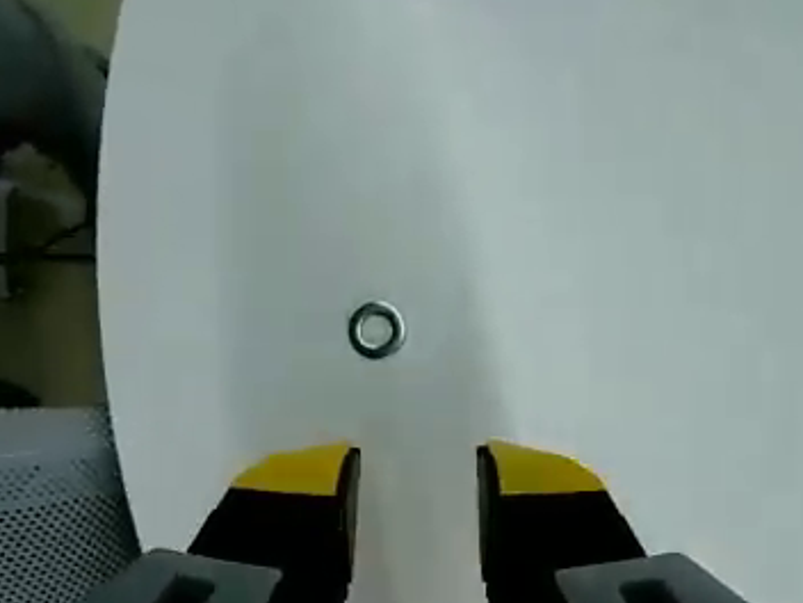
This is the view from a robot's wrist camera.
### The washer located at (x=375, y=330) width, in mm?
Approximately 20 millimetres.

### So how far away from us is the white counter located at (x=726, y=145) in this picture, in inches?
Approximately 6.9 inches.

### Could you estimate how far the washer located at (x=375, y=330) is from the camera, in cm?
Approximately 16.6 centimetres.

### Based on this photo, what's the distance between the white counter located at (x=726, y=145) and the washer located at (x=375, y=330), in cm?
Approximately 17.0 centimetres.

